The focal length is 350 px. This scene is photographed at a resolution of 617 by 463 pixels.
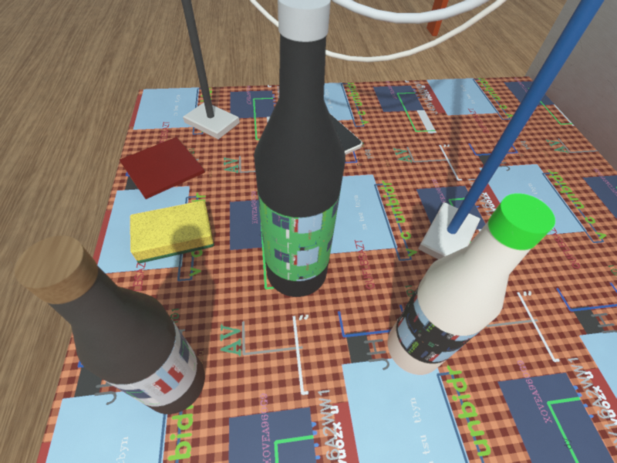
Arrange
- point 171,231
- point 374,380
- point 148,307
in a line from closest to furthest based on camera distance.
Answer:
1. point 148,307
2. point 374,380
3. point 171,231

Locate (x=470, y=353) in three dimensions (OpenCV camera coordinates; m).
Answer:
(0.177, 0.133, 0.386)

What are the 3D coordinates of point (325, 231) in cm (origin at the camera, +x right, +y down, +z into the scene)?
(1.5, 0.0, 32.8)

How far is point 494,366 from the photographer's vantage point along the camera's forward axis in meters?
0.378

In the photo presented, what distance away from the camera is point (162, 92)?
0.656 m

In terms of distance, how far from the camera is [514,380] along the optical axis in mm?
371

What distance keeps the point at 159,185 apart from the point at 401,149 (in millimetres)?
385

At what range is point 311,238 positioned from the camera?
326mm

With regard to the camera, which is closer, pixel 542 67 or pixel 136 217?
pixel 542 67

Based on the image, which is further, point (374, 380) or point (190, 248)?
point (190, 248)

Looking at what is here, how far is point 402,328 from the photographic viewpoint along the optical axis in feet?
1.105

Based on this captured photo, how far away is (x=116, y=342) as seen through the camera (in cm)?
21.5

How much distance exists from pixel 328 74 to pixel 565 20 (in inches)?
61.18

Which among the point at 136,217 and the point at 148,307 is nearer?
the point at 148,307

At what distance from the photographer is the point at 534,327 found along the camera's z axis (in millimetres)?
407

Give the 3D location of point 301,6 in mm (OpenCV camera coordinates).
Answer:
(-4, -123, 192)

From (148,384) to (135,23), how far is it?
2769 millimetres

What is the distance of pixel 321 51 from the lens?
0.704ft

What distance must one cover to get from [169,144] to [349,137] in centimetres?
29.2

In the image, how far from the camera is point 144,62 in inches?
81.17

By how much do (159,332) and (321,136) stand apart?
0.178 m

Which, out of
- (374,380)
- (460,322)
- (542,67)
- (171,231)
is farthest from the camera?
(171,231)

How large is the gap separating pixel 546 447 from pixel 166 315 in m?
0.368
